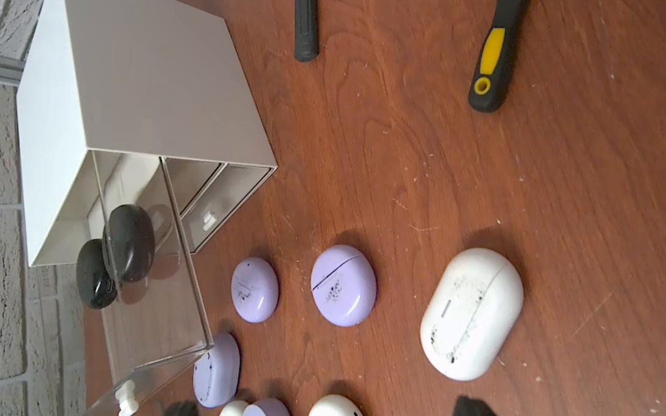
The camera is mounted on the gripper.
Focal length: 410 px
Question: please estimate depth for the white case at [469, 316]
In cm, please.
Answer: 20.5 cm

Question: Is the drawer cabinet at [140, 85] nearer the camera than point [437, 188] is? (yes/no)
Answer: no

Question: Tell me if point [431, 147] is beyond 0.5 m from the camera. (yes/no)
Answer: no

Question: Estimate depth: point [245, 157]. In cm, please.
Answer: 32.8 cm

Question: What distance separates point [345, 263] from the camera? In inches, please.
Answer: 10.5 in

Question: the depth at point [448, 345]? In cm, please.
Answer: 21.3 cm

